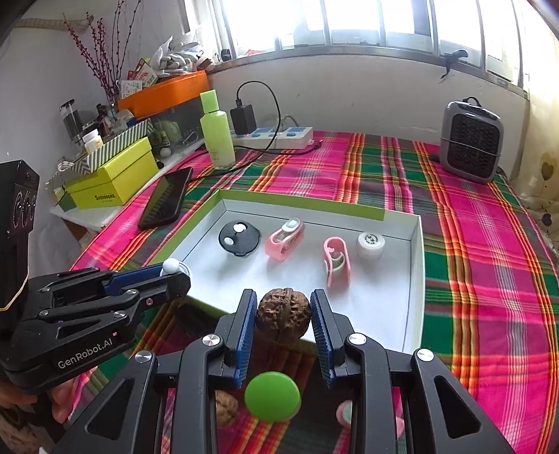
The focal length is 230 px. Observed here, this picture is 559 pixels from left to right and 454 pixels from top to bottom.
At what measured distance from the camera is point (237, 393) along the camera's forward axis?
0.14 m

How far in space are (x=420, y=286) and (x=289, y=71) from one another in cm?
59.8

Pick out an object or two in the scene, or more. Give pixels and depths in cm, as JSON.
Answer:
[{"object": "brown walnut", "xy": [283, 313], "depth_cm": 10.6}, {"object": "pink clip", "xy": [344, 413], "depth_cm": 9.9}]

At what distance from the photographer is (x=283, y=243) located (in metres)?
0.22

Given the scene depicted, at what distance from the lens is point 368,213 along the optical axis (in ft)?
0.72

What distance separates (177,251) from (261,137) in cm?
32.4

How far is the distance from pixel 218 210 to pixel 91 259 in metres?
0.25

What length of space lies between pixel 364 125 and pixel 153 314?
23.87 inches

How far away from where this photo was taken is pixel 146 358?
0.200ft

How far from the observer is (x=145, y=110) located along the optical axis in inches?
19.28

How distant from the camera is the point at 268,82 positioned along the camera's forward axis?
0.55 meters

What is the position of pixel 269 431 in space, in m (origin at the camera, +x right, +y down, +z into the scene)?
(-0.007, 0.140, 0.110)

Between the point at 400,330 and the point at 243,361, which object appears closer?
the point at 243,361

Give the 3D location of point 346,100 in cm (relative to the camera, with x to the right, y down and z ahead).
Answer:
(17.3, -33.2, 51.0)

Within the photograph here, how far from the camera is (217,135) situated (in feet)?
1.24

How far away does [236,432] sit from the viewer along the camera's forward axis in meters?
0.11

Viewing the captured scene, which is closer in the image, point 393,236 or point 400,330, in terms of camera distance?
point 400,330
